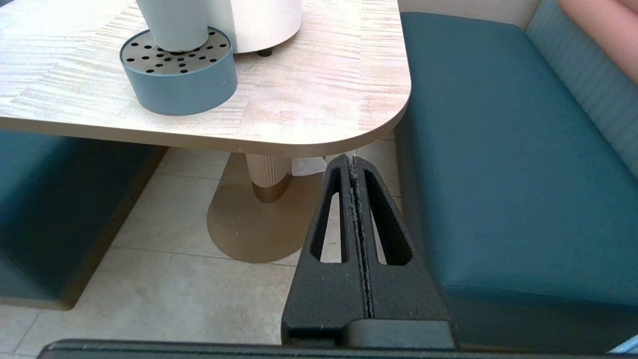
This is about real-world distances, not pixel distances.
How far do you reckon the spot at (206, 175) is from the spot at (34, 186)? Roughly is fine.
~59 cm.

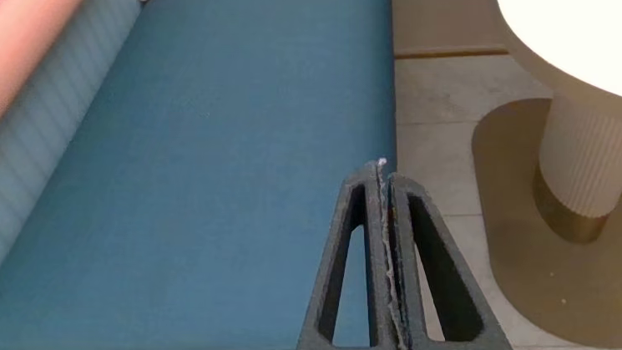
How far do you reckon the spot at (84, 340) is from the spot at (218, 306)? Roughly is fine.
~14 cm.

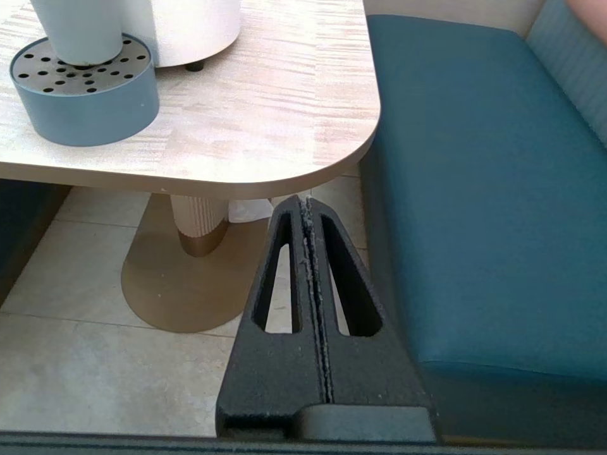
How far do you reckon the spot at (60, 338) is from the spot at (98, 363)? Roughly is fine.
~13 cm.

